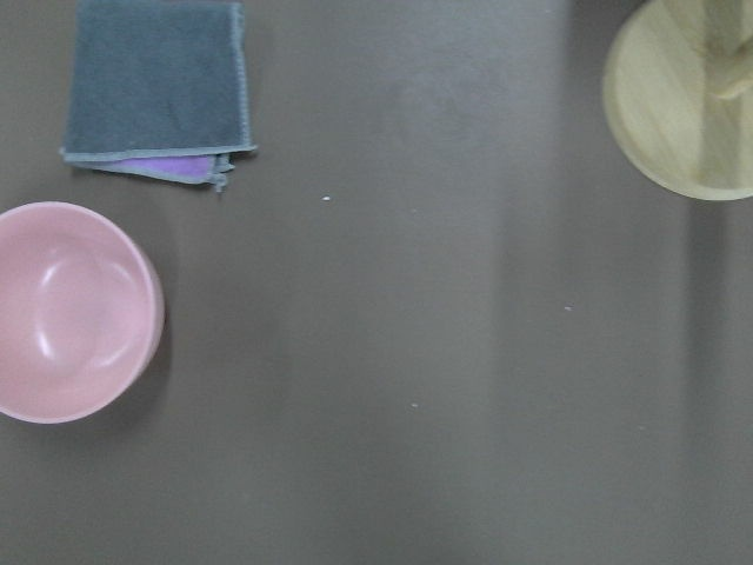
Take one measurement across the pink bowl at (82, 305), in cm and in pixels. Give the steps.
Actual size ≈ 12.9 cm
Edges: (82, 207), (82, 417)
Size in the image = 417 − 207 = 210 px
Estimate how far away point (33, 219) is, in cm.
34.8
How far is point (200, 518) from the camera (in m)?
0.376
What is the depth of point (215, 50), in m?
0.379
